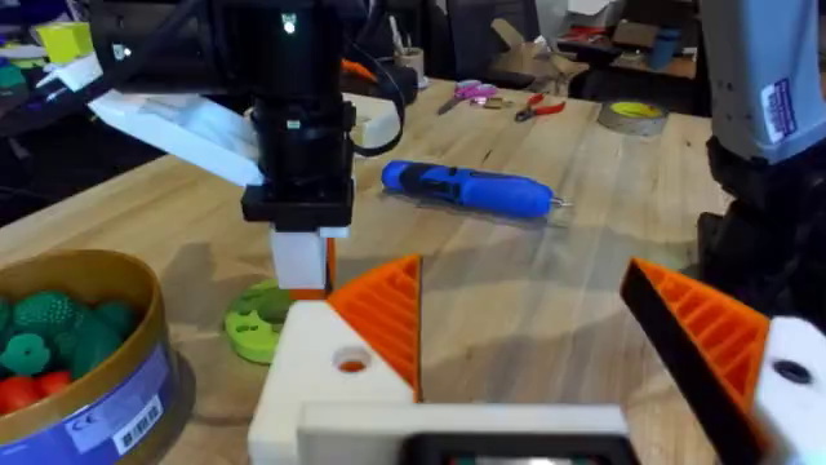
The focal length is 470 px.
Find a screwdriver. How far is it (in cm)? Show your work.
Location: (506, 194)
Opposite edges: (383, 177), (569, 203)
Apparent size = sqrt((569 - 383)^2 + (203 - 177)^2) = 188 px
Real size ≈ 23.0 cm
Depth = focal length * real size / apparent size = 470 * 23.0 / 188 = 57.5 cm
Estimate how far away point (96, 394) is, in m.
0.237
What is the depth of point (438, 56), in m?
1.954
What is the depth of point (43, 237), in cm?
50.4
